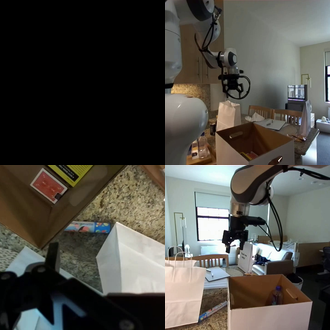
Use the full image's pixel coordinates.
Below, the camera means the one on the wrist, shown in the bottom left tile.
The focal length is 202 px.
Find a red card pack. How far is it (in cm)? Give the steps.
Position in the image: (48, 185)
Opposite edges: (42, 195), (55, 178)
Size in pixels = sqrt((55 - 42)^2 + (195 - 178)^2) = 21 px
Actual size: about 6.5 cm
Distance from the camera = focal length * actual size / size in pixels = 202 * 6.5 / 21 = 62.5 cm
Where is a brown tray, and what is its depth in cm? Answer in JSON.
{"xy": [153, 166], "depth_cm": 58.1}
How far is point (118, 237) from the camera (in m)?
0.534
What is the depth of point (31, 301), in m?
0.116
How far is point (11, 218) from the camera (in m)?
0.420
